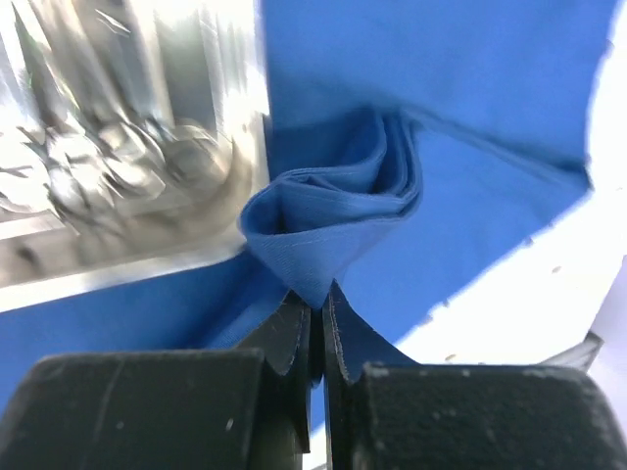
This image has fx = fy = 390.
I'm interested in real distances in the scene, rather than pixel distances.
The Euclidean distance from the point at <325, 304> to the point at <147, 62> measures 0.125 m.
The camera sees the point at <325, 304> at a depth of 0.112 m.
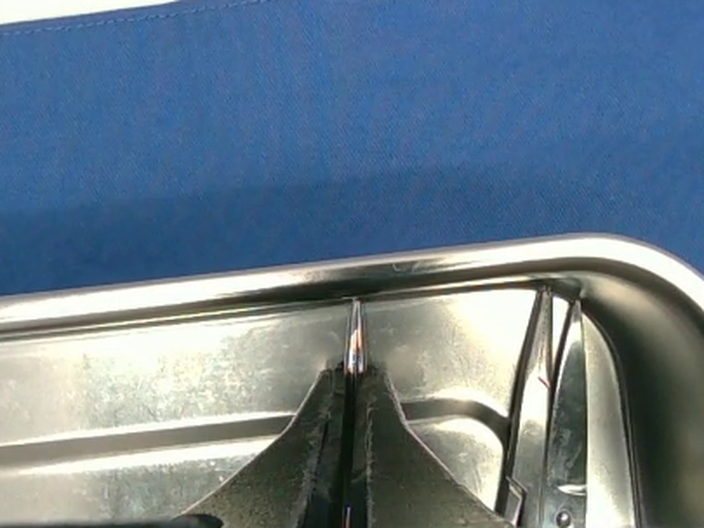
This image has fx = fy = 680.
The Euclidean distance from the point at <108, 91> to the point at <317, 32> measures 0.048 m.
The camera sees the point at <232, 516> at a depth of 0.076 m.
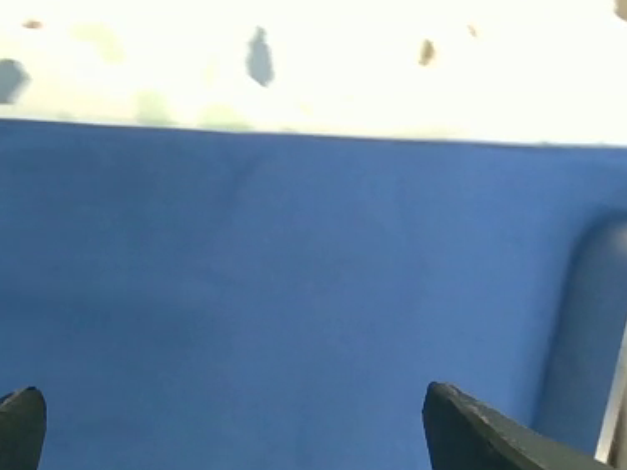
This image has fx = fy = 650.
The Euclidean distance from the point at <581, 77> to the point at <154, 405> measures 0.242 m.
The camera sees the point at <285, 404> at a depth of 0.255 m.
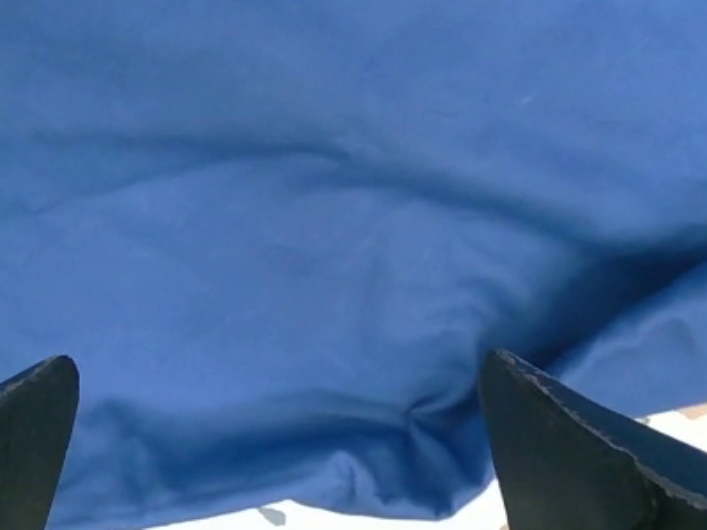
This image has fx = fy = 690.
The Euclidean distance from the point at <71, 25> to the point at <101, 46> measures 0.011 m.
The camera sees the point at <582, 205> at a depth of 0.249 m.
